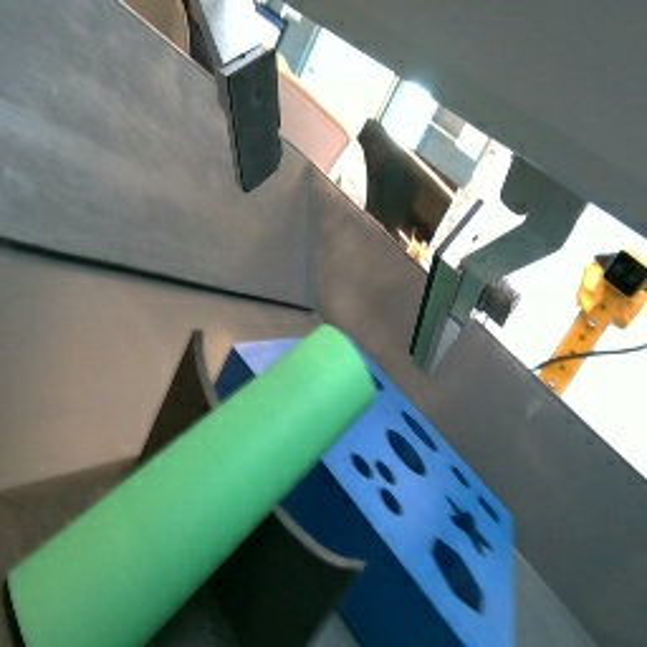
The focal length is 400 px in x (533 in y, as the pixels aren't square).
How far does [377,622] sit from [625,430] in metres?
2.491

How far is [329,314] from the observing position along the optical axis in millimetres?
640

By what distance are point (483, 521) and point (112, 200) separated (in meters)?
0.398

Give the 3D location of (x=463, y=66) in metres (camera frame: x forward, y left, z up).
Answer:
(0.068, -0.026, 0.033)

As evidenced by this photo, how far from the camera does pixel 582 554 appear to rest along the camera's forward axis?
1.538 ft

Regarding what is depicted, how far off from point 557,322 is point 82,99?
7.424 feet

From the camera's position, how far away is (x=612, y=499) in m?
0.466

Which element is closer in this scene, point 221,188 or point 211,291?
point 211,291

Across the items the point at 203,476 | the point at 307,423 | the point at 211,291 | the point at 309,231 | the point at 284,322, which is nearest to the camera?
the point at 203,476

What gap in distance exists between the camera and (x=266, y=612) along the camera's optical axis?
0.177 meters

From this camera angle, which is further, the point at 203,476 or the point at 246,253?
the point at 246,253

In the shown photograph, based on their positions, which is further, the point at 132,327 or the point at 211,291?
the point at 211,291

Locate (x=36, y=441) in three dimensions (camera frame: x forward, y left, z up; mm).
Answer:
(200, 143, -45)

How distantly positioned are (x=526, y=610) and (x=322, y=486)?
0.300m

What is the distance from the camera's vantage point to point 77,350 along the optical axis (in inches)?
10.27

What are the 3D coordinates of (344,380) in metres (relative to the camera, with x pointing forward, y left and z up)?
(0.190, -0.014, -0.021)

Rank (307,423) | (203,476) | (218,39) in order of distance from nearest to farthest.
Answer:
(218,39) → (203,476) → (307,423)

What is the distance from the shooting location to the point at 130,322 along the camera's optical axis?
318 millimetres

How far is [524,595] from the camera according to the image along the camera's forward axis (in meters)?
0.425

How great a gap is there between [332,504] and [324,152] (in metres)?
0.965

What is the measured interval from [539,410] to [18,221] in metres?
0.580

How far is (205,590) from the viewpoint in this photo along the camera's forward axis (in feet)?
0.632

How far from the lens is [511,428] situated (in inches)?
20.59
